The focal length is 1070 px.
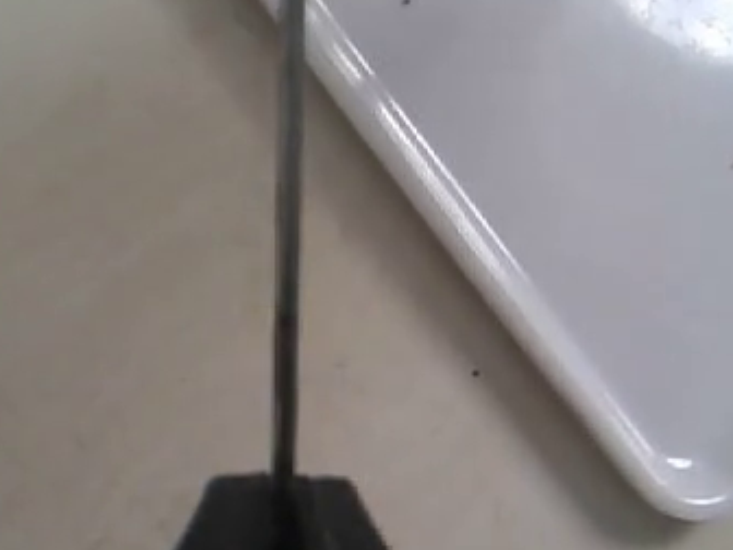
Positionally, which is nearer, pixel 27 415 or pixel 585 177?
pixel 27 415

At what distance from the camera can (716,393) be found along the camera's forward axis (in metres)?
0.350

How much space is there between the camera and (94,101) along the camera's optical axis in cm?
27.3

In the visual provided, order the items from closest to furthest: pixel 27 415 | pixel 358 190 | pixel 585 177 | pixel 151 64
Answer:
pixel 27 415 → pixel 151 64 → pixel 358 190 → pixel 585 177

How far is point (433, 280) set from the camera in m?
0.312

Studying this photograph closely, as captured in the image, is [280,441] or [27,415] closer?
[27,415]

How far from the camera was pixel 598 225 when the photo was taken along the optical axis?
0.337m

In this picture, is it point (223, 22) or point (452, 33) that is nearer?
point (223, 22)

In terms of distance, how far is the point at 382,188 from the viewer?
0.307 meters

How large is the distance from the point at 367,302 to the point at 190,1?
9.6 cm

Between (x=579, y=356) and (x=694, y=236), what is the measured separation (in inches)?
2.36

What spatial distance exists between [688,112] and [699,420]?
0.098 m

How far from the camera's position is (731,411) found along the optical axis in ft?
1.156

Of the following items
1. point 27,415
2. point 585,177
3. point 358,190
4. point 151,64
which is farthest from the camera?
point 585,177

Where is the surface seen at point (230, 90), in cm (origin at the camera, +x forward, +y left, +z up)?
(28.9, 3.7, 5.0)

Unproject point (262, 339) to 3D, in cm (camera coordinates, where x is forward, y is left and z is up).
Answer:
(28.8, 2.8, -1.7)

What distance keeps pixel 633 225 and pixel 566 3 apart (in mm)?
72

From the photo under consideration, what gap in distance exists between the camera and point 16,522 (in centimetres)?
25.6

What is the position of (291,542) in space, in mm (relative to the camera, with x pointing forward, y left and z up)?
(101, 7, -25)

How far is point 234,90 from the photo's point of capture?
290 mm

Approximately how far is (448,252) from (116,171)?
9.7 cm

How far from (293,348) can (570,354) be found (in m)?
0.088

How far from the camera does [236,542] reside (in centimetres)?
9.7
